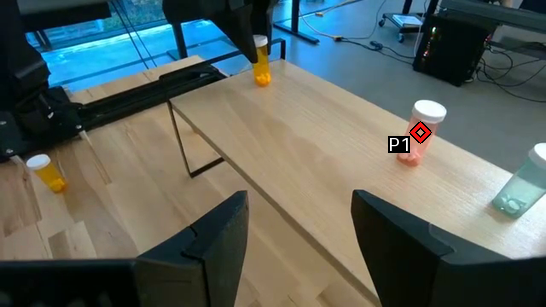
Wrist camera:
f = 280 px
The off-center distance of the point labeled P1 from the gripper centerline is 11.9cm right.
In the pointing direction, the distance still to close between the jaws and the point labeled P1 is 14.7cm.
